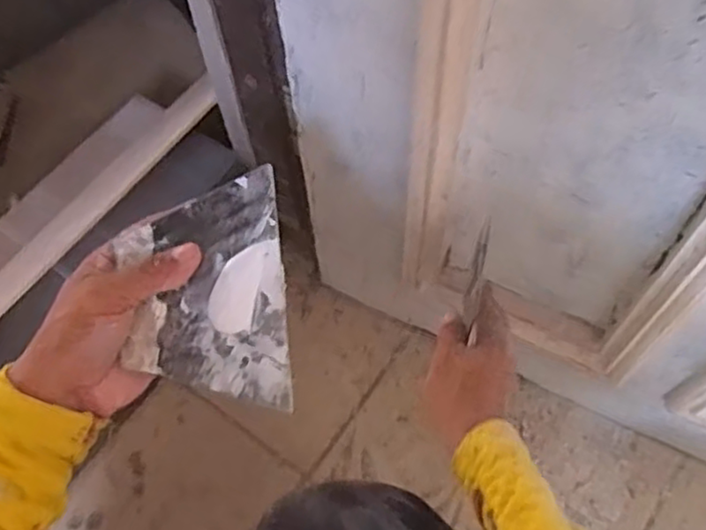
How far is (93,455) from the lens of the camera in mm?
767

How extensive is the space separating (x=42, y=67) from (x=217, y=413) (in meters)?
0.892

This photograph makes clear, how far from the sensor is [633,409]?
26.55 inches

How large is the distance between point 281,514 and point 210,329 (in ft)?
0.397

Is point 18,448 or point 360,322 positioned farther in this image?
point 360,322

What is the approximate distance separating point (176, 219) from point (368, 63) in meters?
0.159

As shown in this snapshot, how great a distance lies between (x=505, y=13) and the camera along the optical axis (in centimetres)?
39.0

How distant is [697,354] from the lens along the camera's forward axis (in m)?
0.546

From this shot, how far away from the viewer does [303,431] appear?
744 mm

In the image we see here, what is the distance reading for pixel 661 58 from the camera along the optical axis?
0.365 meters

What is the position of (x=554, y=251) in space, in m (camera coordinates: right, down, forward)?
(0.163, -0.011, 0.564)

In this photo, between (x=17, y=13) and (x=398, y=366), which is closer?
(x=398, y=366)

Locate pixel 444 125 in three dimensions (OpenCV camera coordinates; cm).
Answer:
(5.8, -8.9, 44.8)

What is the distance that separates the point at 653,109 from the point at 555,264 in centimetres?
20.2

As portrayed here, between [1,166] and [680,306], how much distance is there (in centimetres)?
119.2

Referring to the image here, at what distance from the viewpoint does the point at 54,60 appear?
1.335m

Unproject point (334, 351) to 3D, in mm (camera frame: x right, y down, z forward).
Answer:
(-21, 98, 794)

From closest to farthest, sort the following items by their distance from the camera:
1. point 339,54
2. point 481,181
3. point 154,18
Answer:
point 339,54 < point 481,181 < point 154,18

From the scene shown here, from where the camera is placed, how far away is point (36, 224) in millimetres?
1096

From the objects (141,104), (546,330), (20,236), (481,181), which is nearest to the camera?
(481,181)

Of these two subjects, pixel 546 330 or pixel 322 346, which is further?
pixel 322 346

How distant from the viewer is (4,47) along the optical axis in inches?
56.25

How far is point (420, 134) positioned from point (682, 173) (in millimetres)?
163
